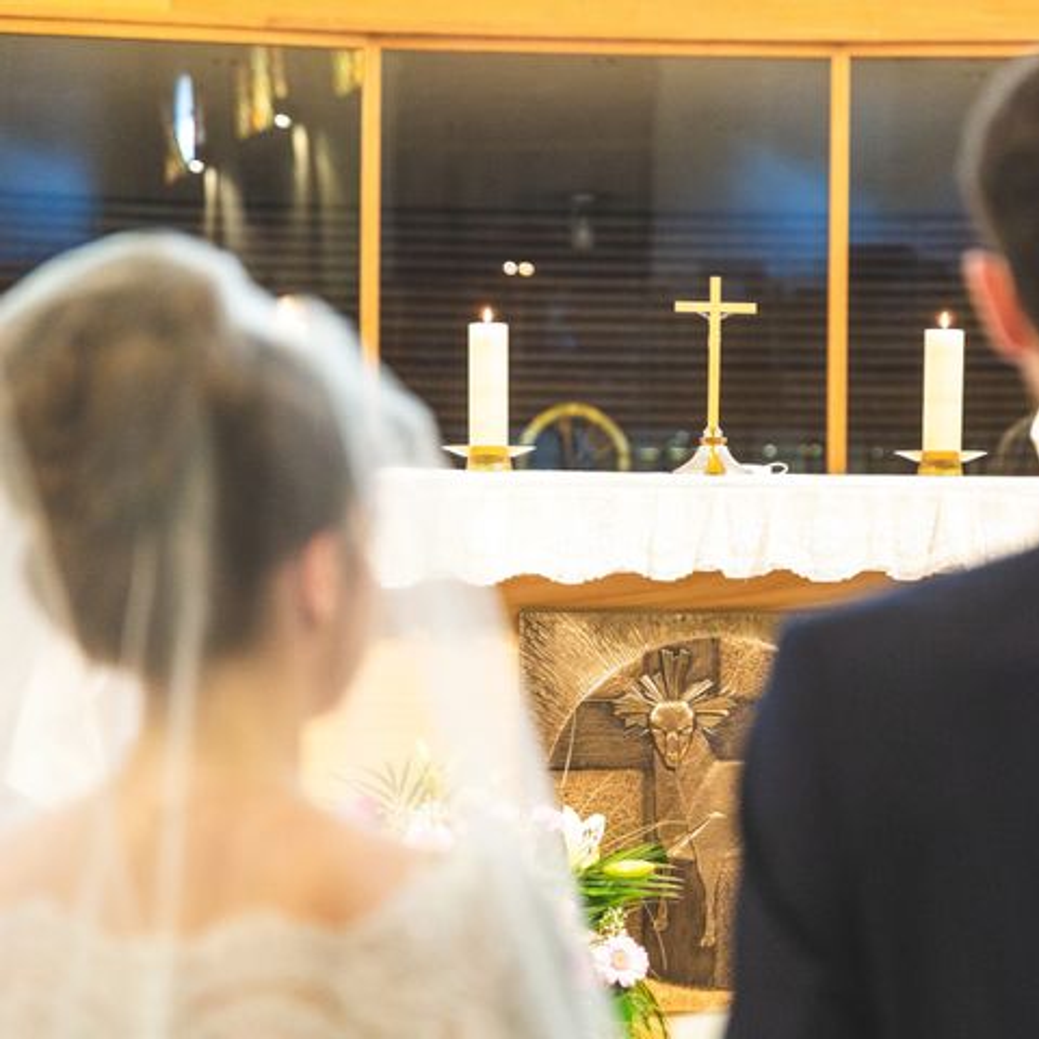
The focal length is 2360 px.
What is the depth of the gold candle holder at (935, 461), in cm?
556.2
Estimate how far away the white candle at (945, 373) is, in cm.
552.7
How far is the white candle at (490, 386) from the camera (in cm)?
544.5
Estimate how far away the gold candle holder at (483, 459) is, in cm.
546.9
